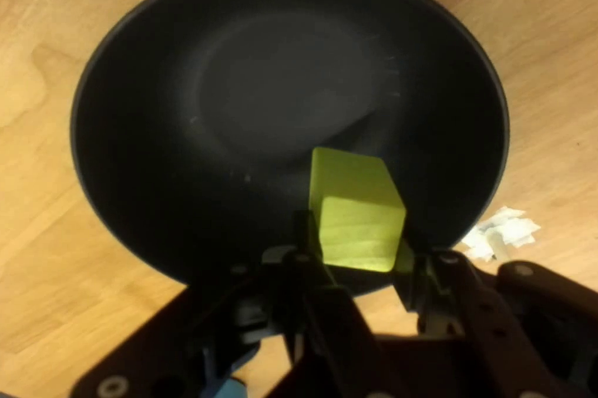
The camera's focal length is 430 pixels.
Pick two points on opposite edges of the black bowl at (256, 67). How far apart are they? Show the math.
True size: about 15.7 cm
Opposite edges: (72, 145), (499, 85)
Size in pixels = sqrt((499 - 72)^2 + (145 - 85)^2) = 431 px
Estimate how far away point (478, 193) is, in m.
0.184
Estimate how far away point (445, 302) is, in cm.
10.5
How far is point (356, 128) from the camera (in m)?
0.232
